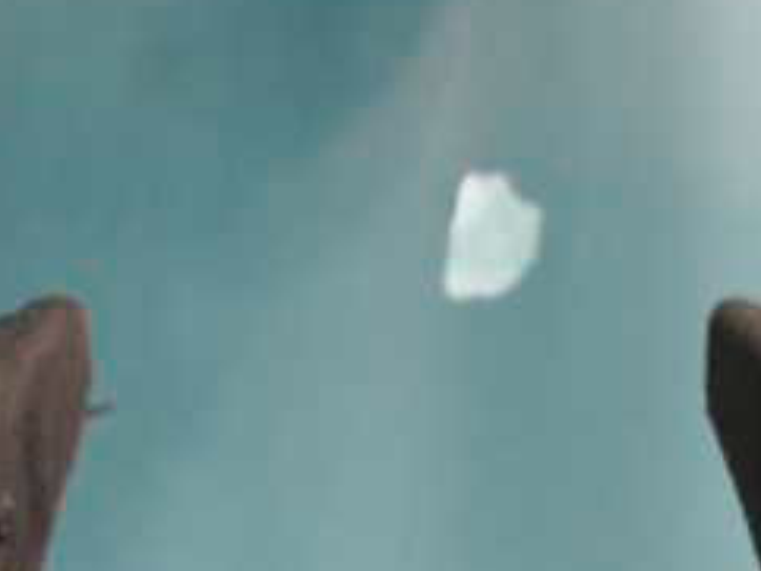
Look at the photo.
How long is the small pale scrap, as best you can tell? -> around 0.02 m
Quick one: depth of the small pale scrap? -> It's about 0.28 m away.
